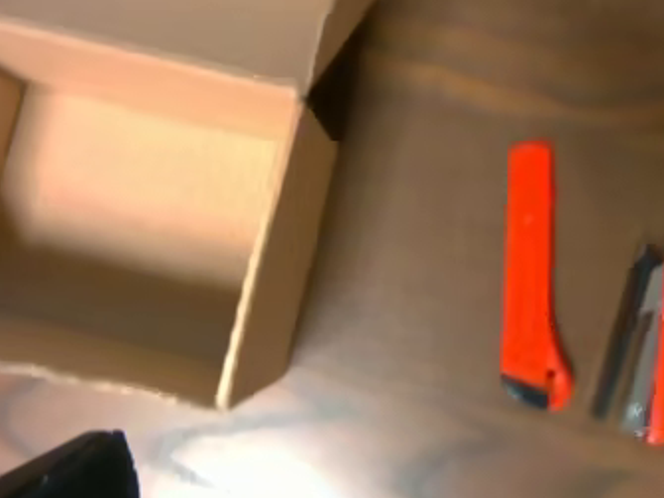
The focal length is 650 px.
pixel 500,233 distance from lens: 14 inches
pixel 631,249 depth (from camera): 13 inches
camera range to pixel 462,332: 14 inches
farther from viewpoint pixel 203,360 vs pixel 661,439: pixel 203,360
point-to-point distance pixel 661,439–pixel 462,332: 5 inches
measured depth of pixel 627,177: 13 inches
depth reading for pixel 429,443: 14 inches
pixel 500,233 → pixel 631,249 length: 3 inches
